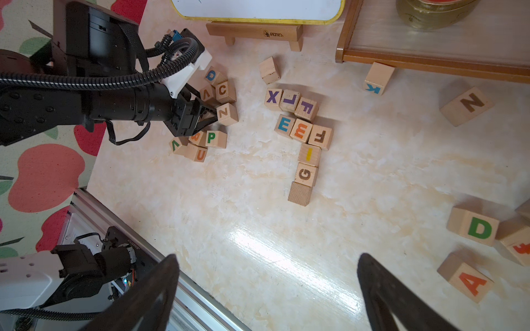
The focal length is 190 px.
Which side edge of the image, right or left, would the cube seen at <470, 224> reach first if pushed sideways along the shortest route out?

Right.

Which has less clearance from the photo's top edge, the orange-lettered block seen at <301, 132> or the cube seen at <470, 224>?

The orange-lettered block.

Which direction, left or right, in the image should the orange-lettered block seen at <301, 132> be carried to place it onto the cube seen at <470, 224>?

Right.

